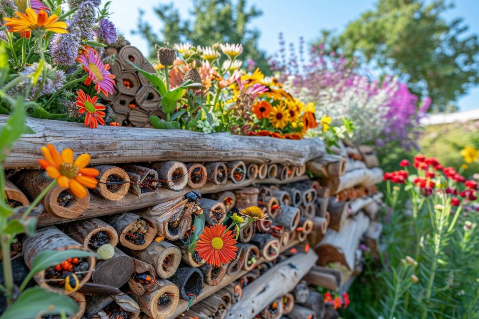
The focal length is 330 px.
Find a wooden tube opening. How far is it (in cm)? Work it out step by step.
Position in the image: (56, 244)
Endpoints: (25, 237), (84, 282)
Size in the image = sqrt((84 - 25)^2 + (282 - 237)^2) = 74 px
True size: about 9.5 cm
Distance = focal length * true size / size in the image = 330 * 9.5 / 74 = 42.4 cm
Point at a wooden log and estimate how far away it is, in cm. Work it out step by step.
Position in the image: (53, 197)
Endpoints: (19, 176), (82, 211)
Size in the image = sqrt((82 - 19)^2 + (211 - 176)^2) = 72 px
True size: about 9.8 cm
Distance = focal length * true size / size in the image = 330 * 9.8 / 72 = 44.9 cm
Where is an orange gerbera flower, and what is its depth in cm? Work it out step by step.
Position in the image: (34, 23)
Endpoints: (5, 22), (66, 24)
Size in the image = sqrt((66 - 5)^2 + (24 - 22)^2) = 61 px
True size: about 7.6 cm
Distance = focal length * true size / size in the image = 330 * 7.6 / 61 = 41.1 cm
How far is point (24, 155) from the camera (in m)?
0.436
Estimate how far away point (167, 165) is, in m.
0.602
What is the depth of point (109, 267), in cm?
49.2
